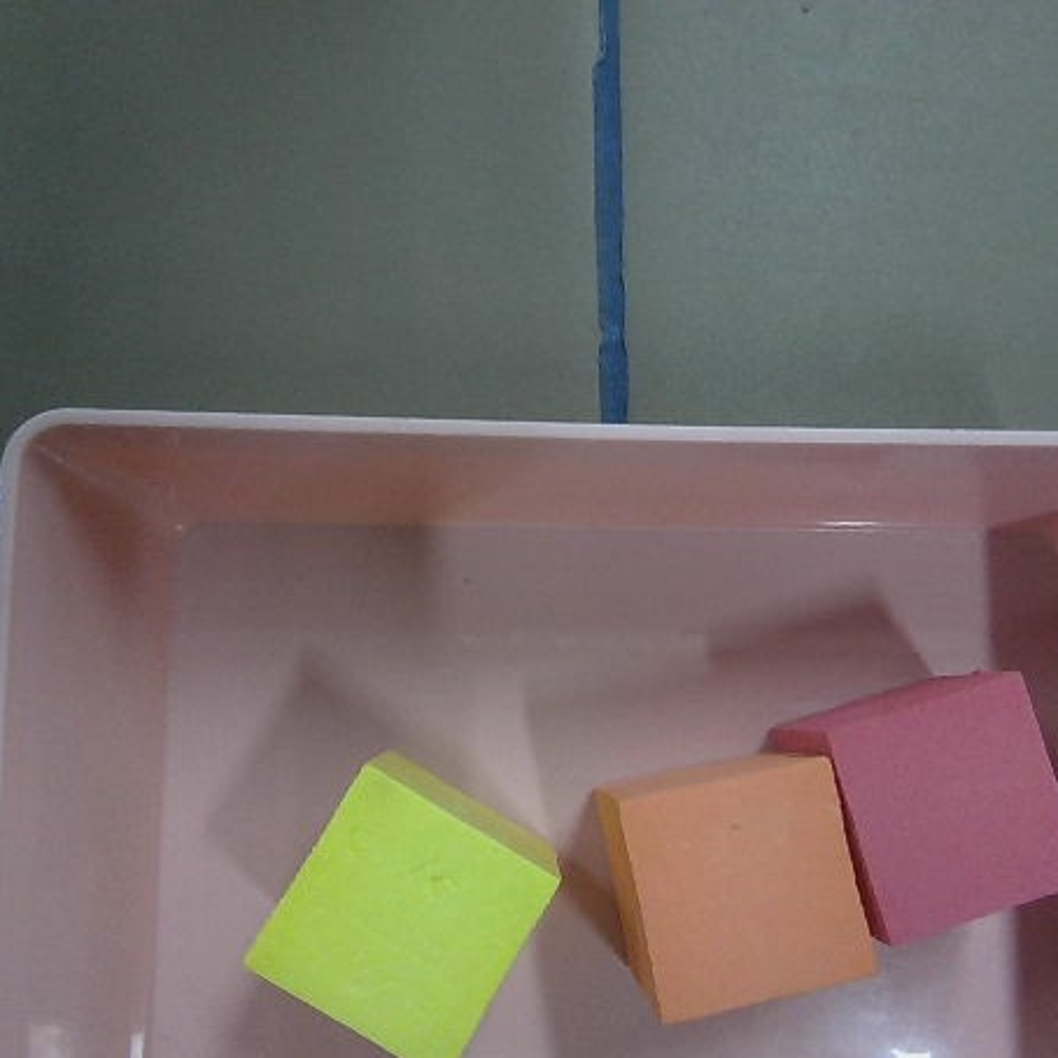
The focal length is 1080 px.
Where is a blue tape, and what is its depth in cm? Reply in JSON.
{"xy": [609, 59], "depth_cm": 39.1}
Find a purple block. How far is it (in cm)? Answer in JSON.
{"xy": [956, 821], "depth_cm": 30.8}
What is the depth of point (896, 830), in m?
0.307
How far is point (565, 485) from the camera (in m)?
0.320
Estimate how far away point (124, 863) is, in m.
0.322
